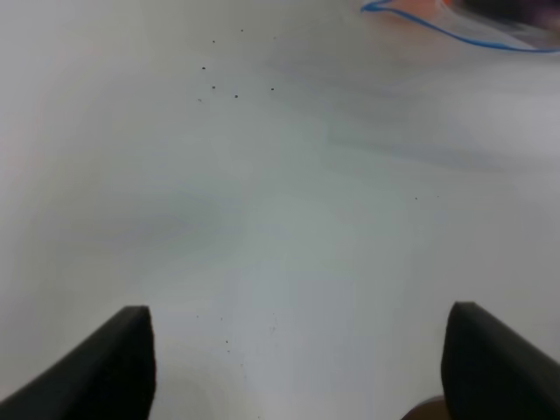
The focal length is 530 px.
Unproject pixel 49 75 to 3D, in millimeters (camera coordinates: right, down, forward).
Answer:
(-207, -121, 471)

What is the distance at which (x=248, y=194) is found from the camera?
1.490 ft

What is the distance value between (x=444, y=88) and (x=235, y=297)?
272 mm

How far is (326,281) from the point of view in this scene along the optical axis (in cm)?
43.8

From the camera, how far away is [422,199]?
18.37 inches

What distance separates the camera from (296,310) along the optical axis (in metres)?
0.428

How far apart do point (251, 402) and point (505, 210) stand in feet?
0.888

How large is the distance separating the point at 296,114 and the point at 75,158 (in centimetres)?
19.4

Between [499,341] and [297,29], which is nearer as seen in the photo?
[499,341]

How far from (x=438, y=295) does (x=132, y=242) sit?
0.255 m

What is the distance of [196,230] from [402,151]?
0.641 ft

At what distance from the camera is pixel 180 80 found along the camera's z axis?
47.9 cm

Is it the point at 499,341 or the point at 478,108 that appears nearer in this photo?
the point at 499,341

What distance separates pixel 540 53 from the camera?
514 mm

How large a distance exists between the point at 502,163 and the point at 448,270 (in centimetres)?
11.5

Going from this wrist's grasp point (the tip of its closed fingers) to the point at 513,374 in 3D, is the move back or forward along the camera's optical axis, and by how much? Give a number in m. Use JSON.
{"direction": "back", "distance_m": 0.033}

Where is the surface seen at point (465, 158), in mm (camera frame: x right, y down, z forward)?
(163, -49, 480)

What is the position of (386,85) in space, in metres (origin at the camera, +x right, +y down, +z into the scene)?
(0.094, -0.118, 0.493)

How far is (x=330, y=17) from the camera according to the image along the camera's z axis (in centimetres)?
50.7

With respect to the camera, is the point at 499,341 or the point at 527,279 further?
the point at 527,279

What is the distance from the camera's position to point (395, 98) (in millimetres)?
491

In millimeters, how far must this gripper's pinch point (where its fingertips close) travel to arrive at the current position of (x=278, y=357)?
301

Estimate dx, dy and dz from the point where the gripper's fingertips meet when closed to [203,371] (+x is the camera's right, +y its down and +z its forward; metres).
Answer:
(-0.066, 0.091, 0.284)

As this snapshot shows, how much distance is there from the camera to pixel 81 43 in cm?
48.3

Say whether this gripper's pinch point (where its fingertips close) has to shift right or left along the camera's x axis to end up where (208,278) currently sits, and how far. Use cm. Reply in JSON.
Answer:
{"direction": "left", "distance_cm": 6.5}
